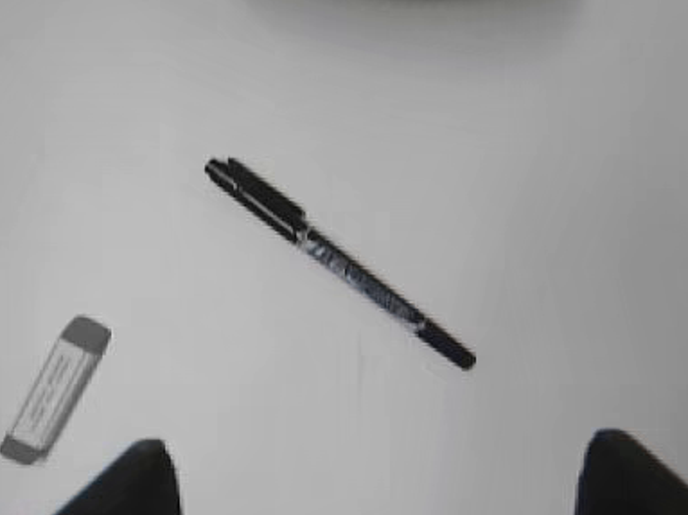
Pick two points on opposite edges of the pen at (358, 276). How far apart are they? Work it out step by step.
True size: about 13.7 cm
Endpoints: (213, 159), (471, 367)
Size in the image = sqrt((471 - 213)^2 + (367 - 159)^2) = 331 px
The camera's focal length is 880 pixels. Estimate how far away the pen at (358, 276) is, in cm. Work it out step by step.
Depth = focal length * true size / size in the image = 880 * 13.7 / 331 = 36.4 cm
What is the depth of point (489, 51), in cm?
36.9
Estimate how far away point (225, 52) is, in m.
0.364
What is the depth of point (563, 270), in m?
0.375
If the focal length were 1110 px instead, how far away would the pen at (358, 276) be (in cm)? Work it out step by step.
Depth = focal length * true size / size in the image = 1110 * 13.7 / 331 = 45.9 cm
